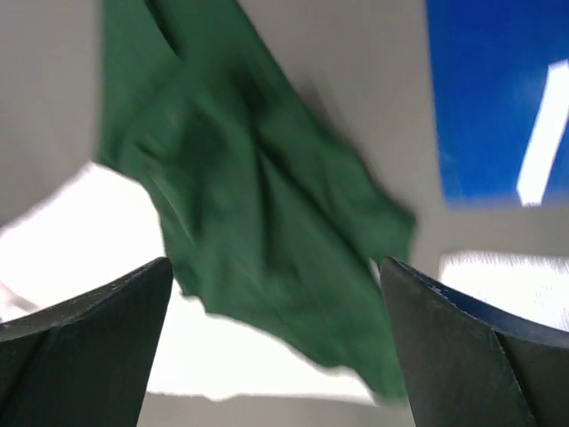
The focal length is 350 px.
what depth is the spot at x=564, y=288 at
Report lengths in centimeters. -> 25.2
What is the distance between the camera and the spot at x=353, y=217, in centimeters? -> 28.0
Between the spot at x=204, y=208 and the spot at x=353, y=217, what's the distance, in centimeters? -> 12.5
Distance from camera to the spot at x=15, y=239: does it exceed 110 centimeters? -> nope
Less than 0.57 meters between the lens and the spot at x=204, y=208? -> yep
